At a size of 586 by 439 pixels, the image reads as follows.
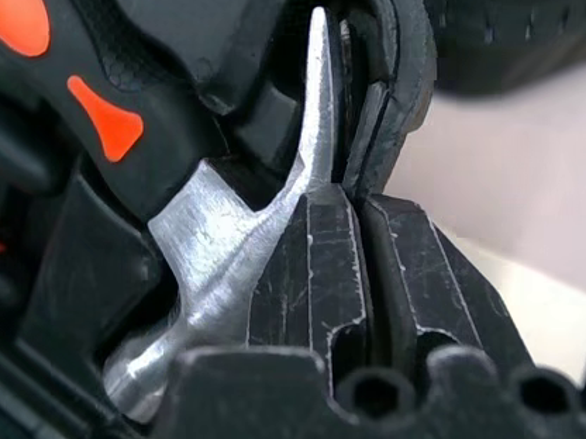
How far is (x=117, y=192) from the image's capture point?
0.130 metres

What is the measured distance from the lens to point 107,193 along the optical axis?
140mm

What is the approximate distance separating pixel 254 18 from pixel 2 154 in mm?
81

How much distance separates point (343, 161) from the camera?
0.113m

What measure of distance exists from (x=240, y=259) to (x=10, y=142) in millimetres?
76

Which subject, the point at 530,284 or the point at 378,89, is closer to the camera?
the point at 378,89

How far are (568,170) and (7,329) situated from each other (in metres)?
0.228

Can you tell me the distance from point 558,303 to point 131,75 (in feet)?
0.542

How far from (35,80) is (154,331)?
0.066 m

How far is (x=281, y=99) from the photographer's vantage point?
0.118 meters

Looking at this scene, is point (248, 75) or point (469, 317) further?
point (248, 75)

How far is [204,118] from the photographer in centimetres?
12.4

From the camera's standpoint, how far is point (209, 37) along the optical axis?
0.117m

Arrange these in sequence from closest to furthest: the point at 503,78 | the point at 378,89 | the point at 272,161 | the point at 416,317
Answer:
the point at 416,317, the point at 378,89, the point at 272,161, the point at 503,78

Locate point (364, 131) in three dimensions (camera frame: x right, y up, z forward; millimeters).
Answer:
(14, 17, 105)

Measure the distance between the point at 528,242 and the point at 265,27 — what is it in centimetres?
15.2

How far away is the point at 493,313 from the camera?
0.071 m

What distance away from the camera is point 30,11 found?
0.424 ft

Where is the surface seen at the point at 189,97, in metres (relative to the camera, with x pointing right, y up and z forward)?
(-0.023, 0.027, 0.124)

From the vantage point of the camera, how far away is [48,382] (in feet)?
0.534

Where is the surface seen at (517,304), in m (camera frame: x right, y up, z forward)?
(0.081, -0.030, 0.199)

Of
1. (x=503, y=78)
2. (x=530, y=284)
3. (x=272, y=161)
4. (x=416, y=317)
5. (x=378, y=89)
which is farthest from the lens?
(x=503, y=78)
